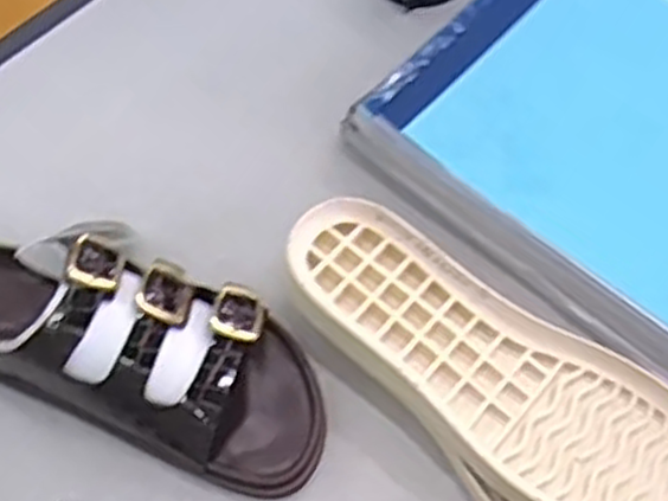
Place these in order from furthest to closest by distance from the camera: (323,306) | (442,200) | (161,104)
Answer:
(161,104)
(442,200)
(323,306)

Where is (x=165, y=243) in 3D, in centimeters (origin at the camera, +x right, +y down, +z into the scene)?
(-11.1, -0.5, 59.8)

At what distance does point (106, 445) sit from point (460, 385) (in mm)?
203

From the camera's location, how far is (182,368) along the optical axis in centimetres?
48.4

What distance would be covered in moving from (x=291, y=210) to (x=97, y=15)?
0.212 meters

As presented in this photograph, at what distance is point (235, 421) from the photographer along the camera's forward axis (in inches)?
19.91

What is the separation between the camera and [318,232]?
0.527 metres

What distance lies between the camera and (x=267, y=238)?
0.594 meters

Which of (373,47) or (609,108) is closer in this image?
(609,108)

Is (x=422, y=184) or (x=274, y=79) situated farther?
(x=274, y=79)

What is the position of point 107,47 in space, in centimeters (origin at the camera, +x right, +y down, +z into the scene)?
(-16.2, -14.4, 65.2)

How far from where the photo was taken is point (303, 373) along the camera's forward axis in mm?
523

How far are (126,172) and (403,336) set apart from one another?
9.27 inches

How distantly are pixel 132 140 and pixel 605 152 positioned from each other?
313mm

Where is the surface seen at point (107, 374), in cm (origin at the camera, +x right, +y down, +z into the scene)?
(-11.9, 6.5, 47.6)

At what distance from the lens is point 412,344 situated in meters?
0.509

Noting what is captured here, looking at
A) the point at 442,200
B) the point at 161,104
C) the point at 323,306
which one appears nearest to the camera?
the point at 323,306

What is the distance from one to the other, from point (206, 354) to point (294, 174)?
0.568 feet

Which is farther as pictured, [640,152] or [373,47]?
[373,47]

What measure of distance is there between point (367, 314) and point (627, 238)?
0.524 feet

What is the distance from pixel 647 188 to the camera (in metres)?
0.571

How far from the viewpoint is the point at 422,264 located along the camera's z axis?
1.735 feet

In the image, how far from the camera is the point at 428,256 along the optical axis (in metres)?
0.529
